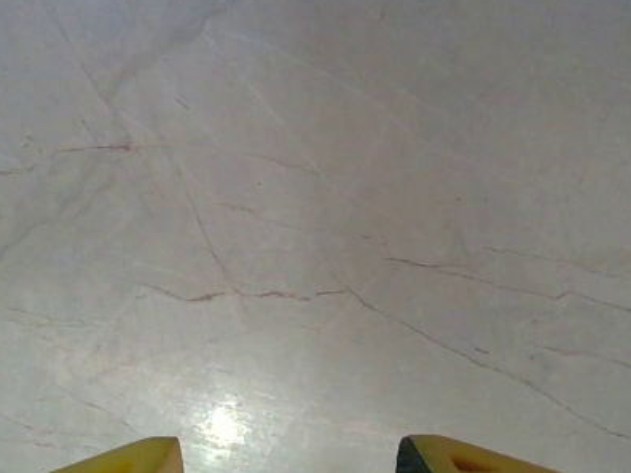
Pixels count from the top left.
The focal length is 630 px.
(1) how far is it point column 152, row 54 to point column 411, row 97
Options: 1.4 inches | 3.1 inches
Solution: 3.1 inches
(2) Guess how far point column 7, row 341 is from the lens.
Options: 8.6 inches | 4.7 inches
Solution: 8.6 inches
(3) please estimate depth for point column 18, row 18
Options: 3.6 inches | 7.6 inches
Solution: 7.6 inches
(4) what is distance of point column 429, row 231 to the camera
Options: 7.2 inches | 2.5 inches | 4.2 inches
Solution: 7.2 inches
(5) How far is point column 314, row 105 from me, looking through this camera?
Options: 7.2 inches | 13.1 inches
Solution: 7.2 inches
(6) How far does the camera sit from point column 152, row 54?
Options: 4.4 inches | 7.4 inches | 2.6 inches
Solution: 7.4 inches
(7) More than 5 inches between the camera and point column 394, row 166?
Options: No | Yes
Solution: Yes
